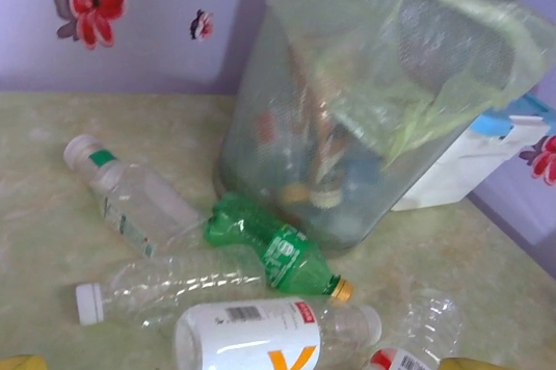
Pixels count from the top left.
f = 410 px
Which side of the green bottle located at (294, 263), left or right, should a spoon go if it must sit between the green bottle located at (294, 263) and the white bottle located at (142, 206) in the picture?

Left.

Would the white bottle located at (142, 206) be cut away before the middle if you cropped the photo bit by bit from its left side?

Yes.

Which of the green bottle located at (294, 263) or the white-labelled bottle located at (239, 344) survives longer if the picture is cropped downward from its top?

The white-labelled bottle.

If a printer prints this photo starting from its bottom edge, which of the white-labelled bottle located at (239, 344) or the green bottle located at (294, 263) gets printed first?

The white-labelled bottle.

